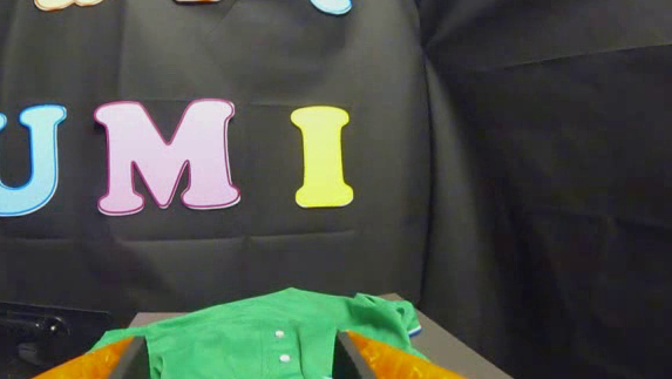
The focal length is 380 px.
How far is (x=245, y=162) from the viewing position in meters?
0.95

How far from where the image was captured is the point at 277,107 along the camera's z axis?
0.99 meters

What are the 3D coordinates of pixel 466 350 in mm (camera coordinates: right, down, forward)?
(144, 185, 350)

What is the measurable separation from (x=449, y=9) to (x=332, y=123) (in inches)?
21.64

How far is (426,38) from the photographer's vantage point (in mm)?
1134

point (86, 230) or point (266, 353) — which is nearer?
point (266, 353)

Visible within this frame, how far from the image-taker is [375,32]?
111.1cm

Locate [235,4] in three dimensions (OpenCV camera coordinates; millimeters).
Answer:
(-261, -617, 965)

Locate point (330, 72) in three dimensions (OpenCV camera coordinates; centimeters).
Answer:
(-0.5, -38.1, 105.4)

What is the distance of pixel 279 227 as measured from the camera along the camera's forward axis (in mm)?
973

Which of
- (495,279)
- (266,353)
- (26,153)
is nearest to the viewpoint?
(266,353)

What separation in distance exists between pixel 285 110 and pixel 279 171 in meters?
0.19

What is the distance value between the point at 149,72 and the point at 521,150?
3.149 feet

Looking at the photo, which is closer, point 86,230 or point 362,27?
point 86,230

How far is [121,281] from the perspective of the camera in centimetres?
80.9

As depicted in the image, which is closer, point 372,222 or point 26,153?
point 26,153

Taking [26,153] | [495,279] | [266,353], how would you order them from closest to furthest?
[266,353], [26,153], [495,279]

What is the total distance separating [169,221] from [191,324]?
1.793 ft

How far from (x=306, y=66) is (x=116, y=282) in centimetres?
83.5

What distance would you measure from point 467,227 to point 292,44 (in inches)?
29.61

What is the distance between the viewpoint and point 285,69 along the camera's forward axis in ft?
3.30

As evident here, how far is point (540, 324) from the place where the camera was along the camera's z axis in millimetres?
777

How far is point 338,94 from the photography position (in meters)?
1.05
